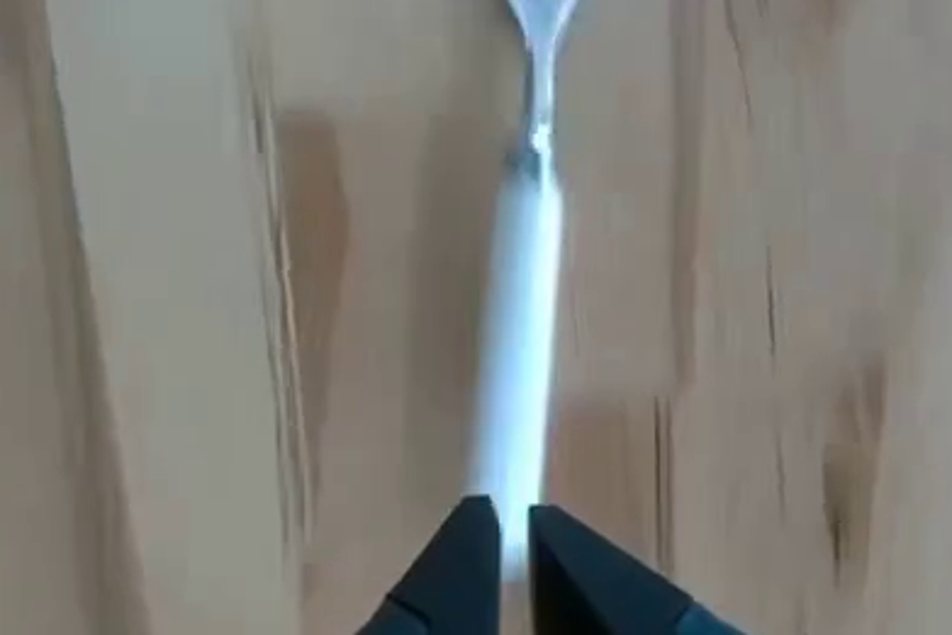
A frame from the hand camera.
Q1. Tell me how far the end effector's fingertips are from the white handle at (529,217). Give it in centimetres. Round it. Write numbers in words.
A1. Eight centimetres.

